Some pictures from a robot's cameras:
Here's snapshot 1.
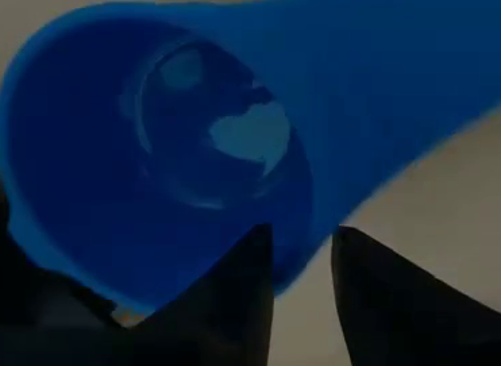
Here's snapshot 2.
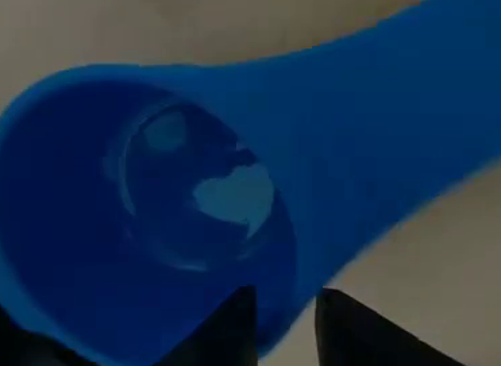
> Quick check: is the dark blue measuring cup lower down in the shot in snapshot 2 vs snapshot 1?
yes
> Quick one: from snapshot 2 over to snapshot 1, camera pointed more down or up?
down
